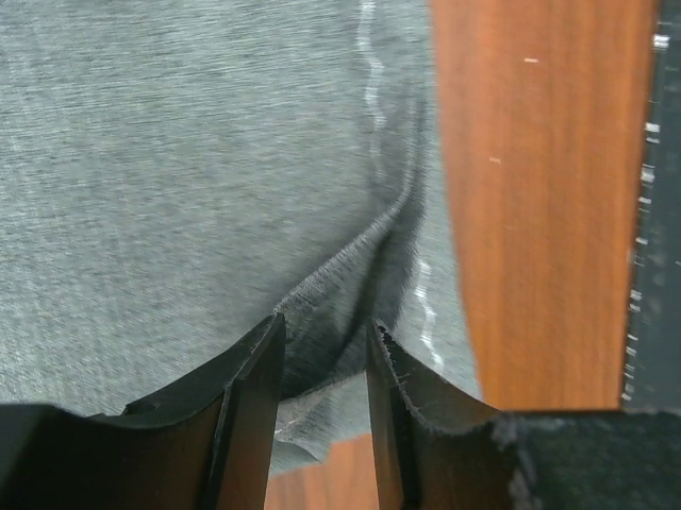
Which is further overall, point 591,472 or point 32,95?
point 32,95

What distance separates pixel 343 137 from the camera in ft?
0.576

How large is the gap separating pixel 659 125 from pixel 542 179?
0.074m

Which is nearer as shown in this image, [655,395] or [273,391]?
[273,391]

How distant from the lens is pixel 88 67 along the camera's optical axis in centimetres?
15.0

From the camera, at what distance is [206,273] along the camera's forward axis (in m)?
0.174

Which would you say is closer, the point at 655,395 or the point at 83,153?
the point at 83,153

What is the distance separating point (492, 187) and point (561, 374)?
0.118 metres

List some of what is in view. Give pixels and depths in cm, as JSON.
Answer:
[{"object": "napkin", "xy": [160, 159], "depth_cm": 16.1}]

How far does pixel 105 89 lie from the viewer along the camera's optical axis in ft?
0.499

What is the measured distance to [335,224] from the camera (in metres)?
0.182

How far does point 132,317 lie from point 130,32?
0.109 m

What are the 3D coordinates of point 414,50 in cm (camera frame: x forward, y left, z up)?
(17.8, -2.9, 9.0)

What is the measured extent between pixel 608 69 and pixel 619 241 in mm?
90

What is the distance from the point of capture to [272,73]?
16.4 cm

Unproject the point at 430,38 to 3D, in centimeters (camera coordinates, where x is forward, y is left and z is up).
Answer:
(18.0, -3.6, 9.6)

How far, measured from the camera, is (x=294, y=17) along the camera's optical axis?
0.161 m

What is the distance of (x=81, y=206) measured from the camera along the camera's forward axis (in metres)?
0.158
